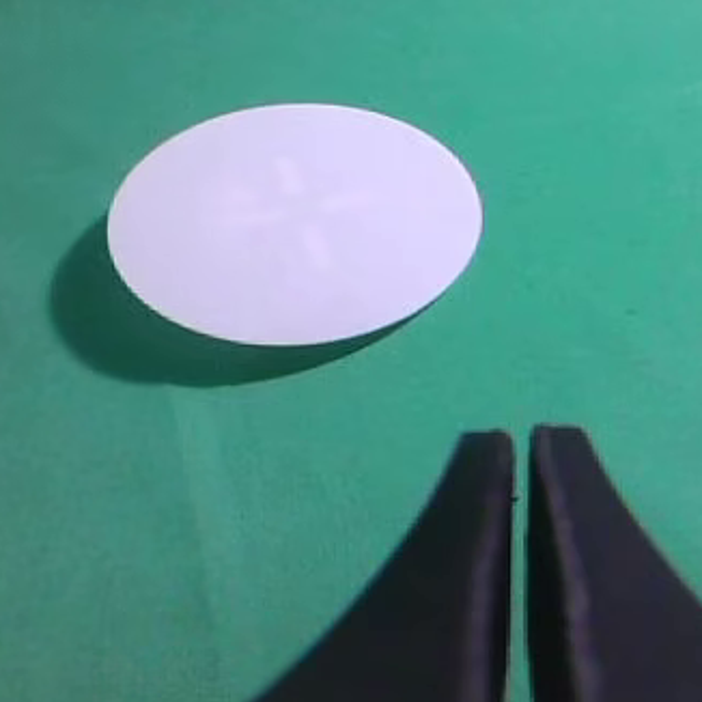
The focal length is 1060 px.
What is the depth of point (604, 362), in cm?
29.7
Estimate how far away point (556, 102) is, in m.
0.398
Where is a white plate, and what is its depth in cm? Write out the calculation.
Pixel: (278, 225)
Edges: (108, 226), (481, 226)
Size in the image = 481 - 108 = 373 px
Real size: about 11.8 cm
Distance = focal length * real size / size in the image = 1060 * 11.8 / 373 = 33.5 cm
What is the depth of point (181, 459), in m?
0.283
